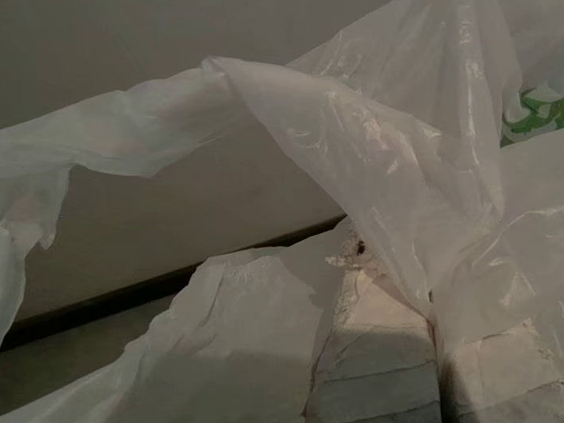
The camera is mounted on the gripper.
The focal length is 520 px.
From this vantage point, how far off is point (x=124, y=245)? 87.7 centimetres
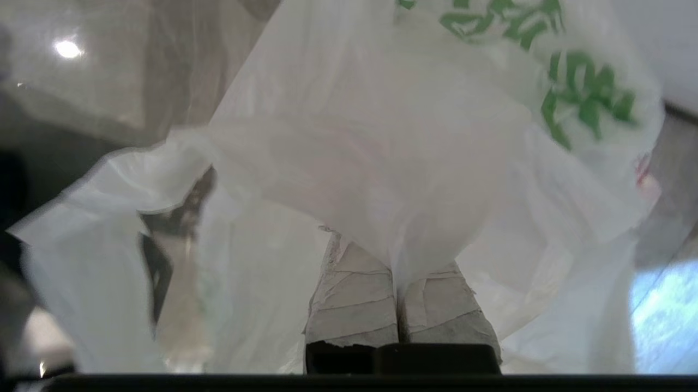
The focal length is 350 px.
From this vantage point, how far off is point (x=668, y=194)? 85.9 centimetres
